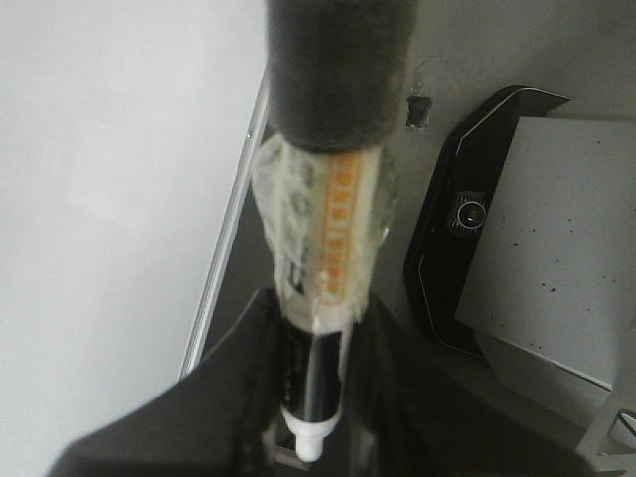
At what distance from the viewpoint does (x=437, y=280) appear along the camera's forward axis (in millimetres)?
940

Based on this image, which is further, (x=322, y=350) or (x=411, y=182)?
(x=411, y=182)

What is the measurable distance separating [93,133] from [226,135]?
11.0 cm

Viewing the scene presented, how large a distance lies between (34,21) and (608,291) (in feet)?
1.950

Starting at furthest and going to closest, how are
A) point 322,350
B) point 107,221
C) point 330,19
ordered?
1. point 107,221
2. point 322,350
3. point 330,19

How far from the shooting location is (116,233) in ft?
1.081

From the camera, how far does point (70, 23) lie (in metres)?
0.287

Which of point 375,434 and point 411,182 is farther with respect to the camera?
point 411,182

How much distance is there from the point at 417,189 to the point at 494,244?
0.282 metres

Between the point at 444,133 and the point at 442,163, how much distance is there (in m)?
0.079

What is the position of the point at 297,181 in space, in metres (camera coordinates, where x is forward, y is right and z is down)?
(0.082, -0.004, -0.006)

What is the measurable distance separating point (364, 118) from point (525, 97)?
36.68 inches

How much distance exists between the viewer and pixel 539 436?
0.066m

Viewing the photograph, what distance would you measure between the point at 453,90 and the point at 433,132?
0.096m

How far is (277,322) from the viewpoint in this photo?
0.104 m

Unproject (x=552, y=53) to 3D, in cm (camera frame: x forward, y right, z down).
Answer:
(101.4, 48.1, -33.7)

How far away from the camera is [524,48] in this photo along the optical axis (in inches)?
40.16

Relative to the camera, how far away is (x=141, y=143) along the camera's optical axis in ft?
1.075

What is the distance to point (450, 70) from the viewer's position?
40.79 inches

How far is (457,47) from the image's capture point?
40.67 inches

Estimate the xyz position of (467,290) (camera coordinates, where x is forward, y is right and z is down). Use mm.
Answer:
(850, 259, 129)

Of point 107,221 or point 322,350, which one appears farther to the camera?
point 107,221

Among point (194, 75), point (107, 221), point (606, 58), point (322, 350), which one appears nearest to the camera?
point (322, 350)
